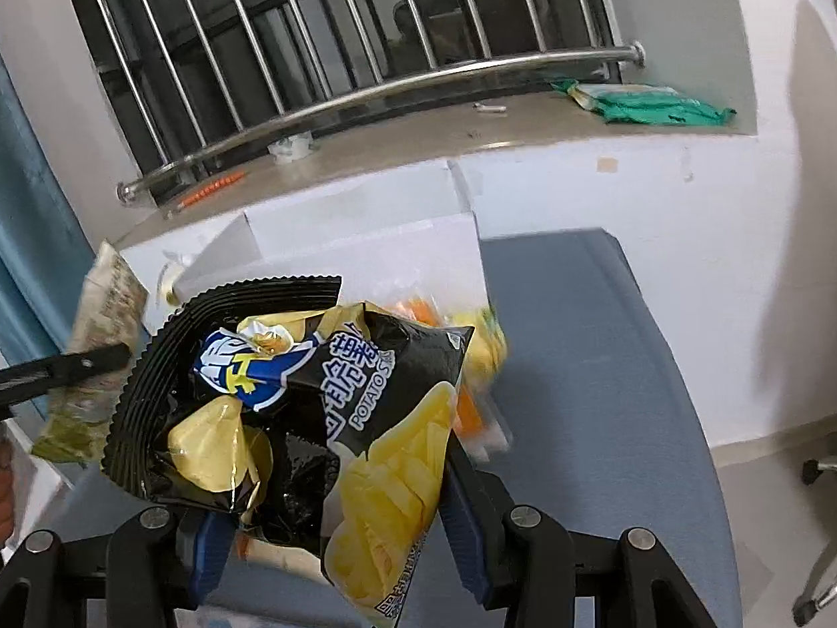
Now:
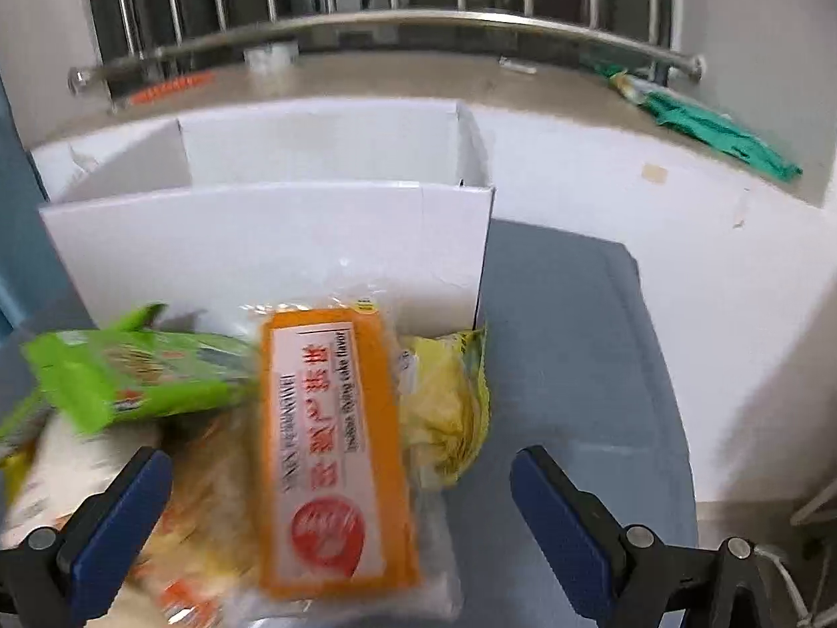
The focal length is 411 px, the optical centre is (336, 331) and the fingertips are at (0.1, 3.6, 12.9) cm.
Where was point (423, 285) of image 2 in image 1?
[450, 285]
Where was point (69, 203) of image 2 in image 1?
[189, 278]
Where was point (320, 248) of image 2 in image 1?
[380, 276]
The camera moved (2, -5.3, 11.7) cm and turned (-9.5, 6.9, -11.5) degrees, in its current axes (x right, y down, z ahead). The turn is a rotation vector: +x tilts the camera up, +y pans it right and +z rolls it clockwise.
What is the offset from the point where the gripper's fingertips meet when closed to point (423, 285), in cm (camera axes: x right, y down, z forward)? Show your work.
Same point in image 1: (450, 285)
Lens distortion: small
Without the rotation = (450, 285) rotated by (9.5, -6.9, 11.5) degrees = (414, 236)
Parallax in y = 236 − 285 = -49 px
Pixels from centre = 236 − 331 = -95 px
Depth = (focal length × move down − pixels from centre × move ahead) ÷ parallax = (411 × (-5.3) − (-95) × 11.7) ÷ (-49) = (-2178.3 − (-1111.5)) ÷ (-49) = -1066.8 ÷ (-49) = 21.8 cm
Right of the camera = (x − centre x) × depth ÷ focal length = (423 − 336) × 21.8 ÷ 411 = 4.6 cm
Down from the camera = (y − centre y) × depth ÷ focal length = (285 − 331) × 21.8 ÷ 411 = -2.4 cm
Offset = (right, down, depth) − fingertips = (4.6, -2.4, 21.8) − (0.1, 3.6, 12.9) = (4.5, -6.0, 8.9) cm
If I closed now, would that point be between the fingertips? no
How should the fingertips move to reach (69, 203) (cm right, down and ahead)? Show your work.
Same point in image 1: (189, 278)
Lens distortion: too large to triangulate
Depth ≈ 24.7 cm
Right of the camera ≈ -19.8 cm
Down from the camera ≈ -9.5 cm
Offset = (right, down, depth) − fingertips = (-19.8, -9.5, 24.7) − (0.1, 3.6, 12.9) = (-19.9, -13.1, 11.8) cm
If I closed now, would that point be between the fingertips? no
